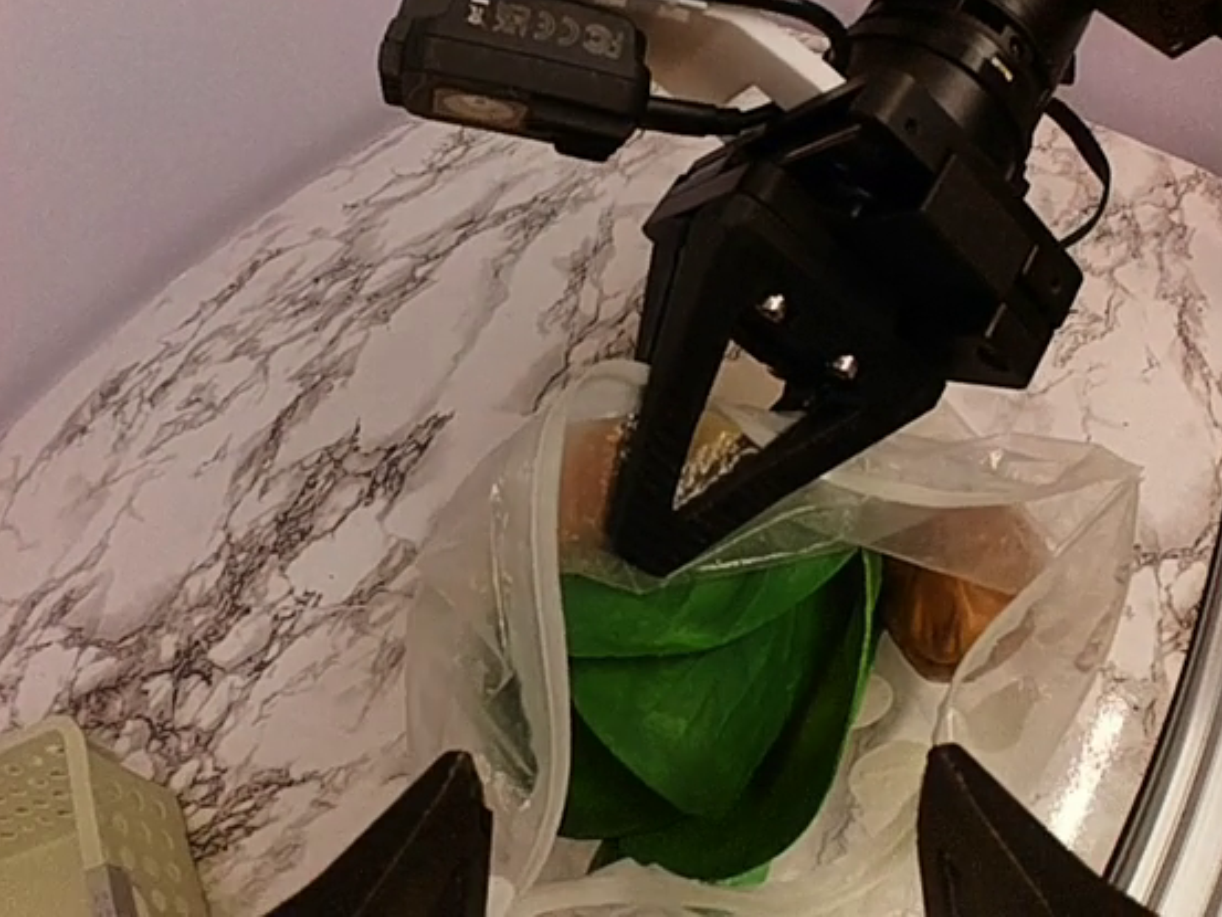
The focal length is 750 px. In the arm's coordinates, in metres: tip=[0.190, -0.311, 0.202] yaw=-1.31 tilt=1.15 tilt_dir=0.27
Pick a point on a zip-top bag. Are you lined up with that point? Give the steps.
Zip-top bag: pixel (1035, 564)
Where the gripper would land if it went straight down: (723, 874)
Offset right in the image ≈ 0.103 m
Offset up in the image ≈ 0.082 m
Image right, in the arm's axes = (cos(yaw), sin(yaw)) = (cos(-1.31), sin(-1.31)) = (0.258, -0.966)
Image up, in the arm's axes = (-sin(yaw), cos(yaw)) = (0.966, 0.258)
Move = offset right · image right + offset up · image up = 0.103 · (0.258, -0.966) + 0.082 · (0.966, 0.258) = (0.106, -0.078) m
Target = tip + move = (0.190, -0.311) + (0.106, -0.078) = (0.296, -0.389) m
Length of the move = √(0.106² + (-0.078)²) = 0.132 m
Lined up (within 0.02 m)? 0.132 ≥ 0.02, so no
